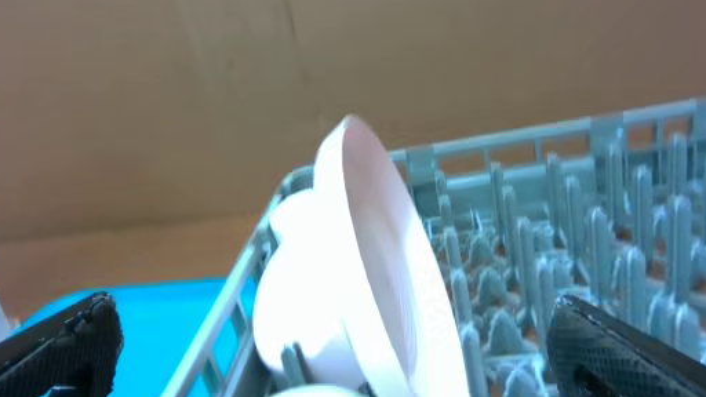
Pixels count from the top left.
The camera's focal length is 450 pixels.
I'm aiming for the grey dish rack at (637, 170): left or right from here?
Right

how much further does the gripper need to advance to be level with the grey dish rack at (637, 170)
246 mm

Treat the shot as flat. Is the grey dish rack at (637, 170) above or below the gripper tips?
Above

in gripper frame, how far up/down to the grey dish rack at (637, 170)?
Down 87 mm

